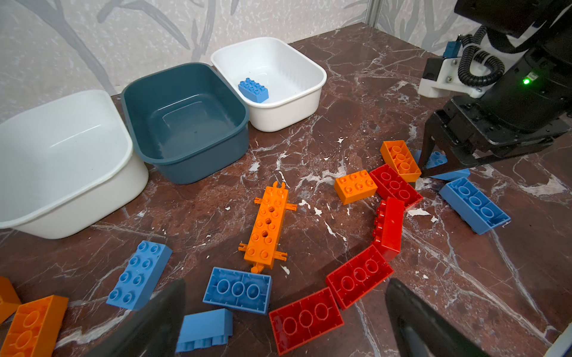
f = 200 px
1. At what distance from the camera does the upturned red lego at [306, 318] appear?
190 mm.
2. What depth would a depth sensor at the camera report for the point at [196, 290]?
227 mm.
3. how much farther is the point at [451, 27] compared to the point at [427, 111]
130 mm.
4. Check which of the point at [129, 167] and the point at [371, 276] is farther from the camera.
The point at [129, 167].
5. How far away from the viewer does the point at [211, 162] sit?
295 mm.
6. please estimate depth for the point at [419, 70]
481 mm.
